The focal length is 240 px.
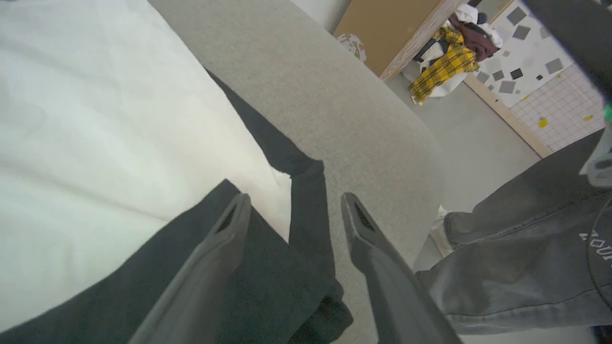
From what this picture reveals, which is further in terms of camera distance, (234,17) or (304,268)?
(234,17)

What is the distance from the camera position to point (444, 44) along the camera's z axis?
1100 mm

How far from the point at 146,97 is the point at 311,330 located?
0.211 metres

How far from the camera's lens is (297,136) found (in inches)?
9.42

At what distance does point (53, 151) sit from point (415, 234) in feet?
1.010

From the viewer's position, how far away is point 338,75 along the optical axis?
1.166 ft

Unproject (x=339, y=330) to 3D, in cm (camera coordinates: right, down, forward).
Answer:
(2.4, 10.8, 15.4)

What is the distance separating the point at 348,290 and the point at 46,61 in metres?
0.293

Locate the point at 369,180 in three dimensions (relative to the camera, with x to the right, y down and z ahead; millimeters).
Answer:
(72, 15, 258)

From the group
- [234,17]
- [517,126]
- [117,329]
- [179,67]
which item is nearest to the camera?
[117,329]

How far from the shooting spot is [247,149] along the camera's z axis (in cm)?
19.6

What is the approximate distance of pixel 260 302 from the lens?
13.9 centimetres

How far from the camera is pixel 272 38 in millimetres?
335

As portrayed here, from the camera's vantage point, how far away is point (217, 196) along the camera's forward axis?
0.160 metres

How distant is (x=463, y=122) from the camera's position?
1.427 meters

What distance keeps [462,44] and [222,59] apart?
1209 mm

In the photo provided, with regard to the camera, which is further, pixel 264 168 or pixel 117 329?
pixel 264 168

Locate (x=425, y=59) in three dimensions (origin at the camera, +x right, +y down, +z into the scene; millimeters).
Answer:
(623, -551, 1184)

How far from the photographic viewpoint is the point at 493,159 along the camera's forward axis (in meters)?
1.361

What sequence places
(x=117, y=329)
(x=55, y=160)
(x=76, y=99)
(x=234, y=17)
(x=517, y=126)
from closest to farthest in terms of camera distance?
1. (x=117, y=329)
2. (x=55, y=160)
3. (x=76, y=99)
4. (x=234, y=17)
5. (x=517, y=126)

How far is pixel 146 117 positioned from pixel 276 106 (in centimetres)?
12.1

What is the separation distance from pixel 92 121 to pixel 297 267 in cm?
17.2

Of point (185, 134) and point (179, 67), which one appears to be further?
point (179, 67)
